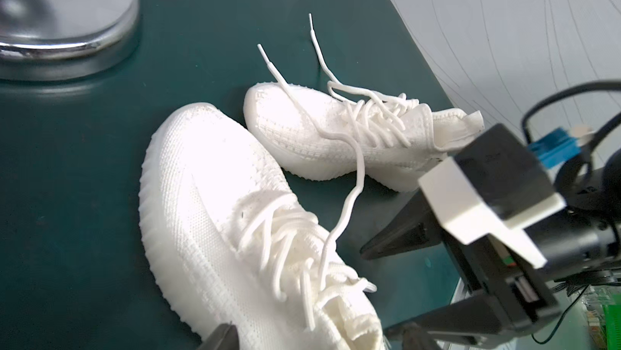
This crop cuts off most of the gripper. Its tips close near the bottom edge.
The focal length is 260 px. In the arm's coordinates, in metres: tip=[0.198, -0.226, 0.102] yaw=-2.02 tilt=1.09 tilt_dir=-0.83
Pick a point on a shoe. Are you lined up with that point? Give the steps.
Shoe: pixel (240, 254)
Where the gripper would land if lowered vertically: (267, 340)
Error right in the picture ≈ -0.017 m
Error up in the picture ≈ 0.040 m
Picture right, in the arm's axes = (cos(yaw), sin(yaw)) = (cos(-2.02), sin(-2.02)) = (-0.434, -0.901)
Picture up, in the arm's axes = (-sin(yaw), cos(yaw)) = (0.901, -0.434)
Move = error right * picture right + error up * picture up = -0.017 * (-0.434, -0.901) + 0.040 * (0.901, -0.434) = (0.043, -0.002) m
Target = tip + move = (0.198, -0.226) + (0.043, -0.002) = (0.241, -0.228) m
Distance to move = sqrt(0.043^2 + (-0.002)^2) = 0.043 m
Lined up (within 0.02 m)? 0.043 >= 0.02, so no
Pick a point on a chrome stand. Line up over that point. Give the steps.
Chrome stand: pixel (46, 25)
Where the gripper would land if lowered vertically: (267, 340)
Error right in the picture ≈ -0.137 m
Error up in the picture ≈ 0.142 m
Picture right, in the arm's axes = (cos(yaw), sin(yaw)) = (cos(-2.02), sin(-2.02)) = (-0.434, -0.901)
Picture up, in the arm's axes = (-sin(yaw), cos(yaw)) = (0.901, -0.434)
Move = error right * picture right + error up * picture up = -0.137 * (-0.434, -0.901) + 0.142 * (0.901, -0.434) = (0.187, 0.062) m
Target = tip + move = (0.198, -0.226) + (0.187, 0.062) = (0.385, -0.164) m
Distance to move = sqrt(0.187^2 + 0.062^2) = 0.197 m
Already lined up (within 0.02 m)? 0.197 >= 0.02, so no
